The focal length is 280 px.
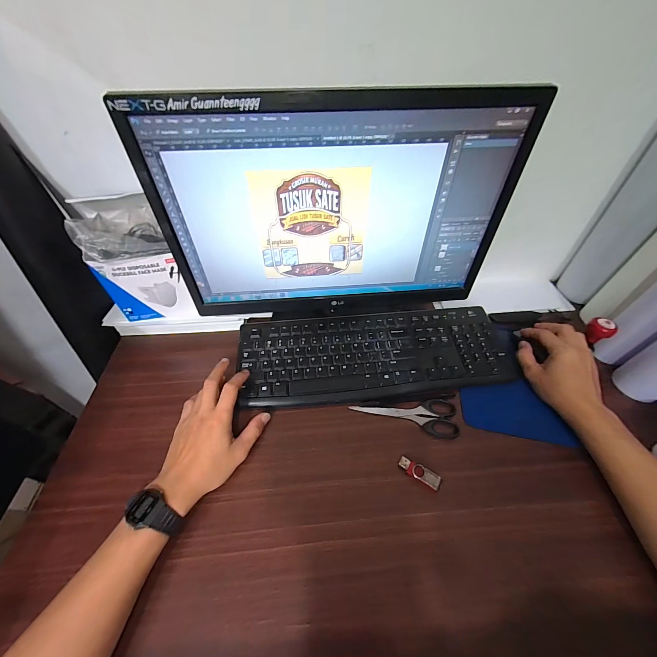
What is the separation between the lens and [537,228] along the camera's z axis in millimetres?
621

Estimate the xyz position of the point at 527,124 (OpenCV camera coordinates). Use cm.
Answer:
(21.2, -21.7, 29.8)

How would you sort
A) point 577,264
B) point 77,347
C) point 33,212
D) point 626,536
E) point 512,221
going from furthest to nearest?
1. point 512,221
2. point 577,264
3. point 77,347
4. point 33,212
5. point 626,536

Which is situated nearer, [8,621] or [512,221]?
[8,621]

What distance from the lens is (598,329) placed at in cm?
43.9

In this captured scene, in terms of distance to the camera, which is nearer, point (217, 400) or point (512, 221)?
point (217, 400)

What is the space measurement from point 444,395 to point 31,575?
0.534 meters

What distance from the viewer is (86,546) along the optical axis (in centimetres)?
32.1

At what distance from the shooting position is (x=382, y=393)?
0.424 m

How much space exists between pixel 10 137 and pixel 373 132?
1.501ft

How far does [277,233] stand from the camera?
36.1 cm

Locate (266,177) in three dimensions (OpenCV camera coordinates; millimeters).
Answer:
(-71, -172, 318)

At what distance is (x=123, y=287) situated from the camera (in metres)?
0.422

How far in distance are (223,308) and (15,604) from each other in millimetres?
385

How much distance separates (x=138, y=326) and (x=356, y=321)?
386 millimetres

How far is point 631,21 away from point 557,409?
24.22 inches

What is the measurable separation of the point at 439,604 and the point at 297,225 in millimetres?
448

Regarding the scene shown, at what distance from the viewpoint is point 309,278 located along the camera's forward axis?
41.2cm

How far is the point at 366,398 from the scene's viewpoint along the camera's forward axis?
0.421 meters

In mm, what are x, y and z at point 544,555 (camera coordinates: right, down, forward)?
(240, 253, 311)

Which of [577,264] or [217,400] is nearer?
[217,400]

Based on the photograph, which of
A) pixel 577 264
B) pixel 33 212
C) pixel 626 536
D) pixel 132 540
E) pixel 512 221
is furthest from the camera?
pixel 512 221

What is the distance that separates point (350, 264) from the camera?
405mm
